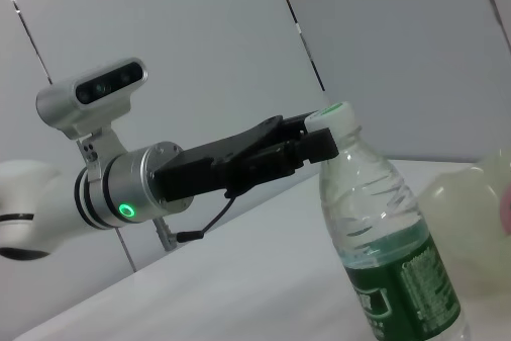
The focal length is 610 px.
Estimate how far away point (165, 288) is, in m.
0.808
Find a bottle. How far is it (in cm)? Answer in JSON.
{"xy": [377, 226], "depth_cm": 36.6}
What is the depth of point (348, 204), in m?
0.375
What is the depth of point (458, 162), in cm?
81.4
